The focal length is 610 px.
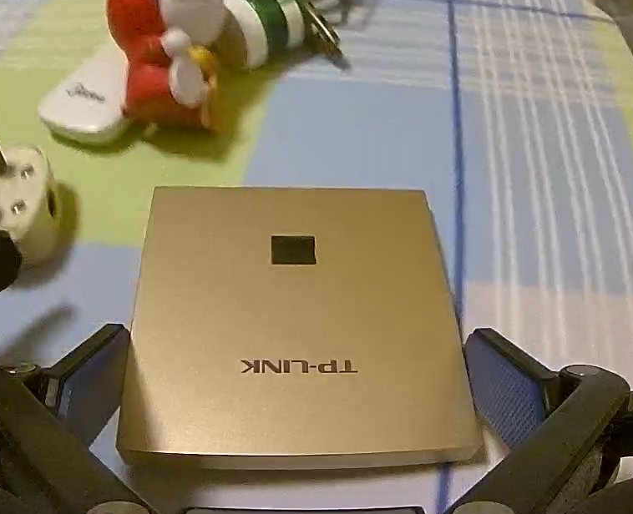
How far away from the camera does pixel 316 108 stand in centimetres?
24.3

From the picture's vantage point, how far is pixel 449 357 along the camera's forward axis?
0.14 meters

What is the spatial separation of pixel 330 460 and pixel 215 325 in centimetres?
4.1

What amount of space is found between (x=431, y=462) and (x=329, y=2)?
238mm

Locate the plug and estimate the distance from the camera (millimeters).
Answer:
(10, 199), 183 millimeters

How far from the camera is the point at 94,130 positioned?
0.726 feet

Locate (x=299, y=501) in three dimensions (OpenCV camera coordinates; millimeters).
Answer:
(-4, 55, 133)

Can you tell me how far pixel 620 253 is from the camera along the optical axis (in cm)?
19.4

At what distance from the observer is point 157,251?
0.15 meters

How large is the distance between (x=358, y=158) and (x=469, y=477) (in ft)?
0.42

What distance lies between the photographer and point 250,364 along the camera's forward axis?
0.450 feet

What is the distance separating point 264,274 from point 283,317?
0.044 feet

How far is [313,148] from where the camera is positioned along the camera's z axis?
0.751 ft

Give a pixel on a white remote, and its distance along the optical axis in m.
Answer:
[81, 103], 0.228 m

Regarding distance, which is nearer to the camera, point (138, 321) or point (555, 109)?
point (138, 321)

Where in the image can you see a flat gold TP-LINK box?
(298,287)

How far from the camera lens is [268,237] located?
0.527 ft

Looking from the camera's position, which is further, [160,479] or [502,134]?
[502,134]

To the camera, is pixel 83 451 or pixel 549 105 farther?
pixel 549 105

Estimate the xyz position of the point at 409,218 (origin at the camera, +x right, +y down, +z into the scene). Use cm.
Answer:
(2.6, -1.0, 17.0)
